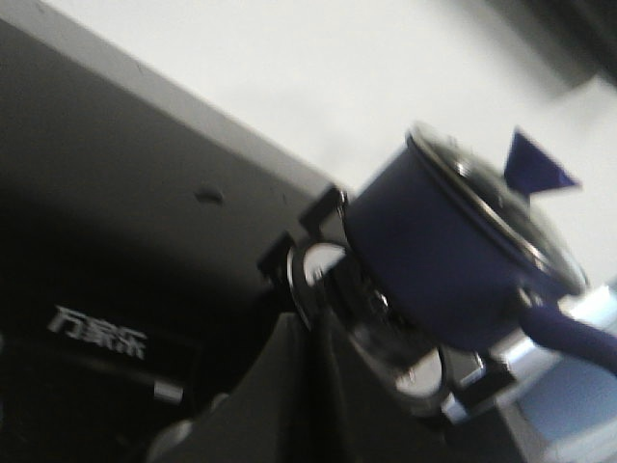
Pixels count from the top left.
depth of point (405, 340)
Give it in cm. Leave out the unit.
35.4
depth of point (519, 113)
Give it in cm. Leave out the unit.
62.0
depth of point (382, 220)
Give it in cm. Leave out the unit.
32.3
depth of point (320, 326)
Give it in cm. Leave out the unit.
10.2
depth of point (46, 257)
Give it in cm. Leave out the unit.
25.9
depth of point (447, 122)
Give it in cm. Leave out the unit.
61.2
